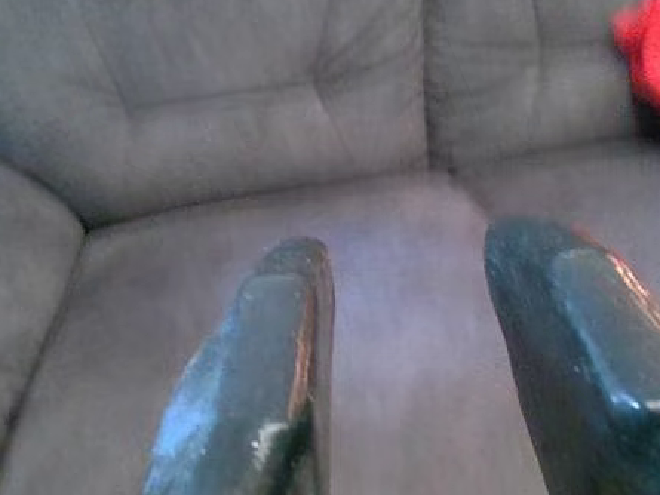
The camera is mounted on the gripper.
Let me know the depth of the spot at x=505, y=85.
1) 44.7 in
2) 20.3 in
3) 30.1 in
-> 3
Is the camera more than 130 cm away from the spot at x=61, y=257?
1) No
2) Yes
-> 1
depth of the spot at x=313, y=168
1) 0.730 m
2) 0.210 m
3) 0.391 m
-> 1
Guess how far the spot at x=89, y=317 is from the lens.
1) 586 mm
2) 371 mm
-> 1
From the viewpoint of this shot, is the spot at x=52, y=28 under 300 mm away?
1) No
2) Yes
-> 1
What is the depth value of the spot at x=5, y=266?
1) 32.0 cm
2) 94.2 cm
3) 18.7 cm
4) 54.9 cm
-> 4
